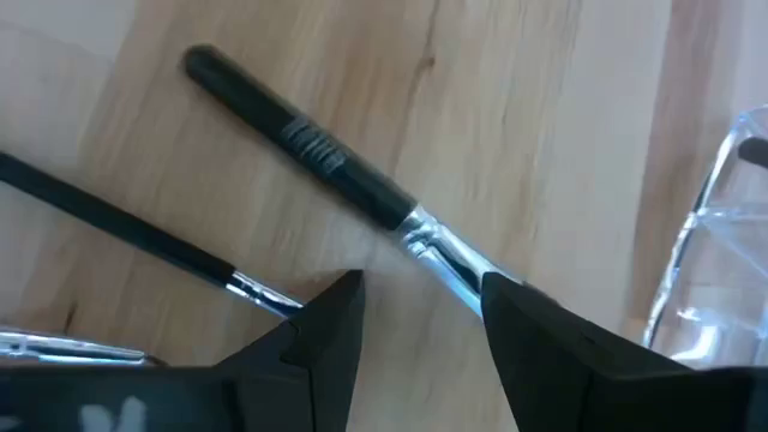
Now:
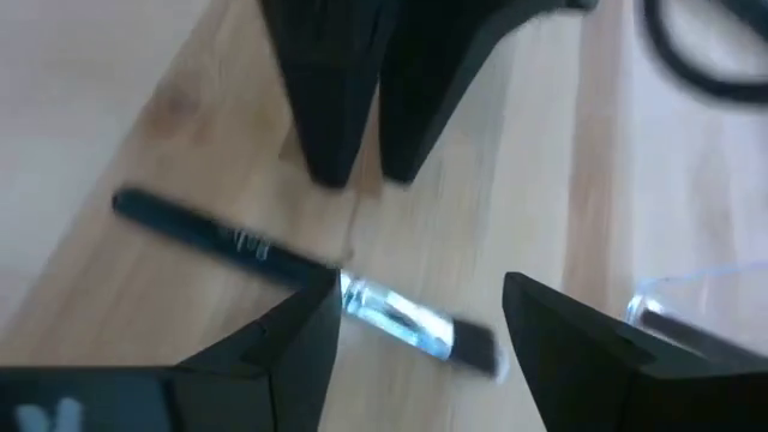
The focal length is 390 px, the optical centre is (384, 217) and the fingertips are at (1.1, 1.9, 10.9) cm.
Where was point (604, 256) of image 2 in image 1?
[700, 91]
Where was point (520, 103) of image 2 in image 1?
out of view
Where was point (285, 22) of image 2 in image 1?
out of view
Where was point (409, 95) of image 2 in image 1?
out of view
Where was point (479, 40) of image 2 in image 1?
out of view
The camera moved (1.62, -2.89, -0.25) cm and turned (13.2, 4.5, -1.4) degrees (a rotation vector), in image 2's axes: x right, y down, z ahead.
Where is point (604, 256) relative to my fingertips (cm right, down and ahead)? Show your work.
Match in image 1: (700, 91)
Lens distortion: small
Without the rotation = (700, 91) rotated by (-13.2, -4.5, 1.4) degrees = (642, 196)
Disparity in y = 196 - 256 = -60 px
Pixels from centre = 196 - 217 = -21 px
Depth = (focal length × move down - pixels from centre × move ahead) / disparity = (390 × (-2.89) - (-21) × (-0.25)) / (-60) = (-1127.1 - 5.25) / (-60) = -1132.35 / (-60) = 18.9 cm
Right of the camera = (x - centre x) × depth / focal length = (604 - 384) × 18.9 / 390 = 10.7 cm
Down from the camera = (y - centre y) × depth / focal length = (256 - 217) × 18.9 / 390 = 1.9 cm
From the fingertips = (right, down, depth) - fingertips = (10.7, 1.9, 18.9) - (1.1, 1.9, 10.9) = (9.6, 0.0, 8.0) cm
If I closed now, would that point be between the fingertips? no
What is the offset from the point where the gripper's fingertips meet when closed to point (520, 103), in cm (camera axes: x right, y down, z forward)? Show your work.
Match in image 1: out of view, so can't triangulate
Depth by eye ≈ 18.7 cm
Right of the camera = (x - centre x) × depth / focal length = (520 - 384) × 18.7 / 390 = 6.5 cm
Down from the camera = (y - centre y) × depth / focal length = (103 - 217) × 18.7 / 390 = -5.5 cm
From the fingertips = (right, down, depth) - fingertips = (6.5, -5.5, 18.7) - (1.1, 1.9, 10.9) = (5.4, -7.4, 7.8) cm
If I closed now, would that point be between the fingertips? no
